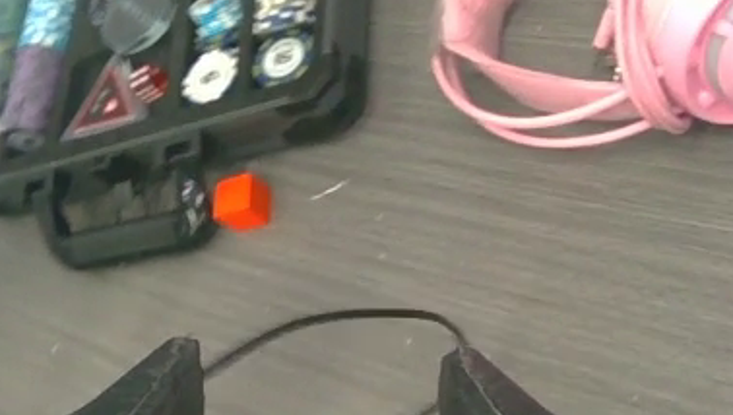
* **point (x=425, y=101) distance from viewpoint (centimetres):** 51
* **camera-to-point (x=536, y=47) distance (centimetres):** 49
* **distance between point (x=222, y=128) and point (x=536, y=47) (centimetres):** 19
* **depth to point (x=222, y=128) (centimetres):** 51
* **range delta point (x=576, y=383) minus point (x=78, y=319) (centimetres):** -16
